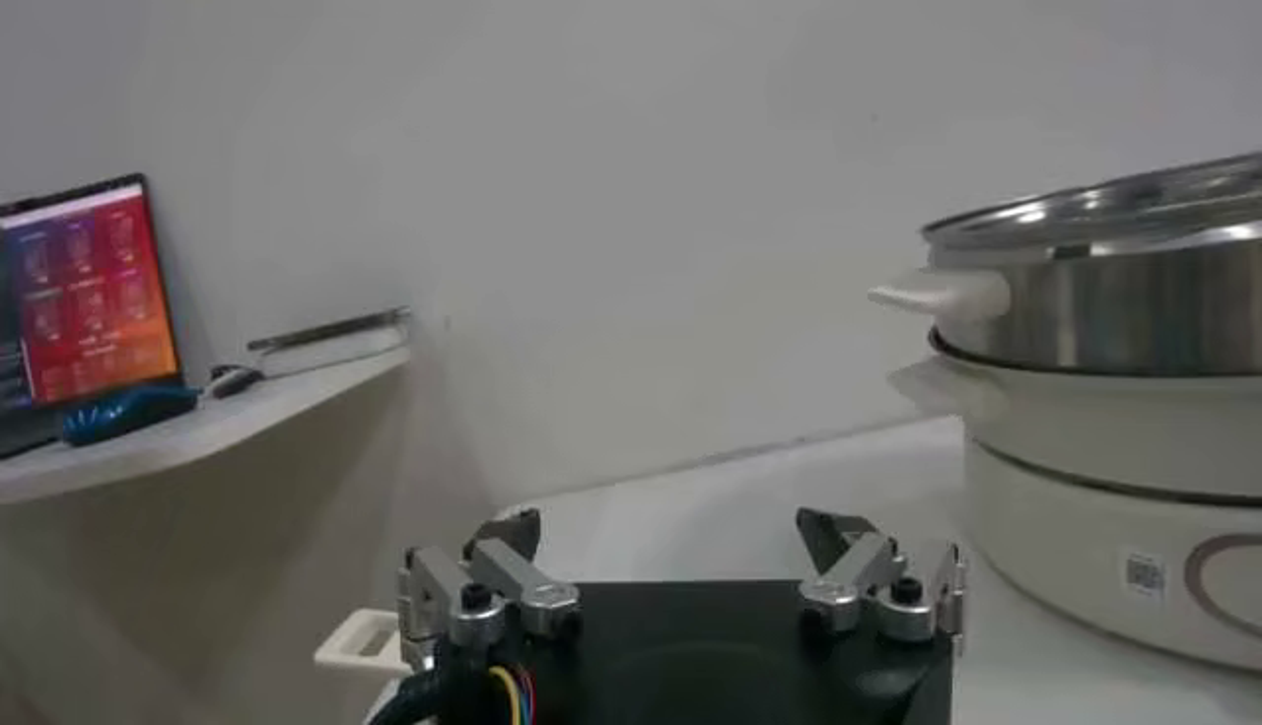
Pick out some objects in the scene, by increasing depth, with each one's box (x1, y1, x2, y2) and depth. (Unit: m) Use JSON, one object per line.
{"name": "white electric steamer pot", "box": [870, 154, 1262, 670], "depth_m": 0.291}
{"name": "white plastic handle", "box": [868, 270, 1012, 321], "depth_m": 0.332}
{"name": "white plastic handle", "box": [314, 609, 412, 680], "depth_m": 0.347}
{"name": "white plastic handle", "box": [887, 357, 1008, 422], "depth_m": 0.366}
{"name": "black flat device", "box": [246, 307, 410, 353], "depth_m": 0.667}

